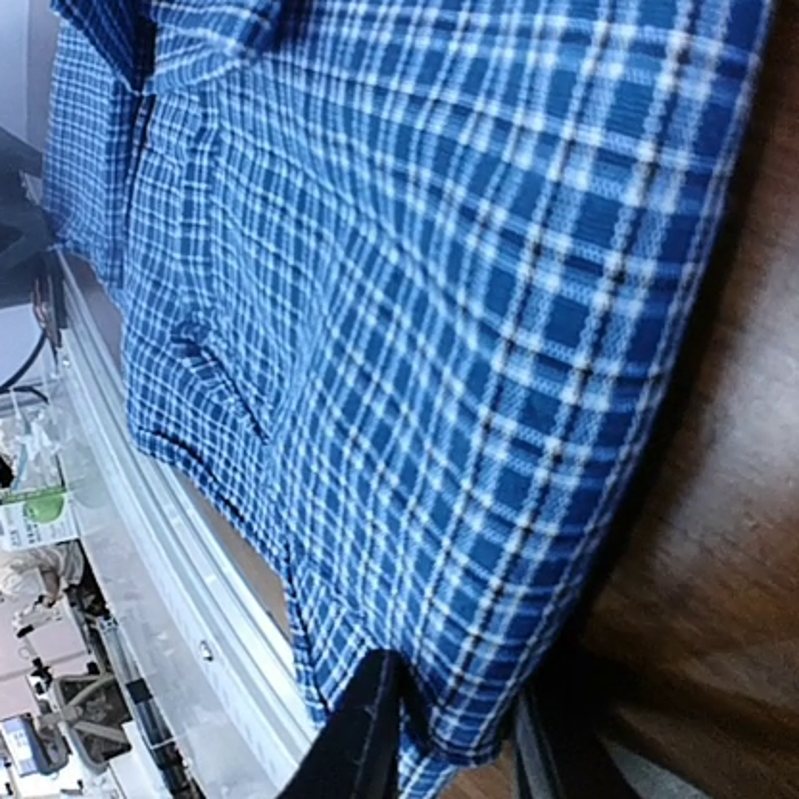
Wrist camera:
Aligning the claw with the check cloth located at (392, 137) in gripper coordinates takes 0.008 metres left and 0.078 metres up.
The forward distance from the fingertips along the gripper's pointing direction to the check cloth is 0.019 metres.
